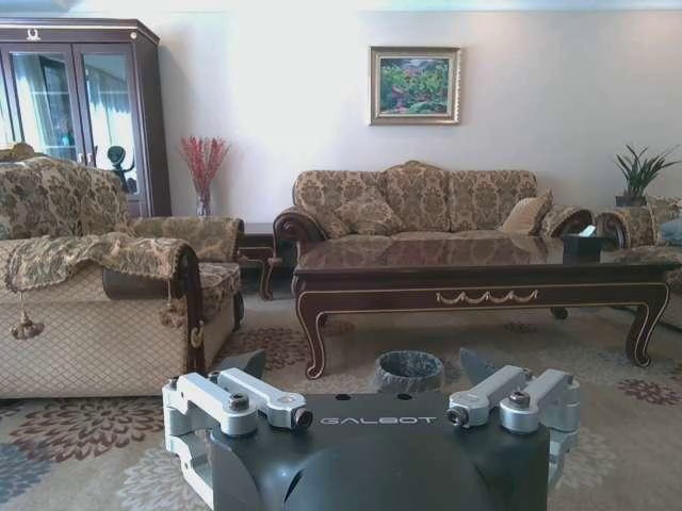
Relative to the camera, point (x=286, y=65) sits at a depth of 12 ft.
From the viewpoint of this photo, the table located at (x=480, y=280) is 6 ft away.
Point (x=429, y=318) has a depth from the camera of 9 ft.
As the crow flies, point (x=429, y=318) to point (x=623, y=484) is 5 ft.
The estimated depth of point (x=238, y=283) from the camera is 7 ft.
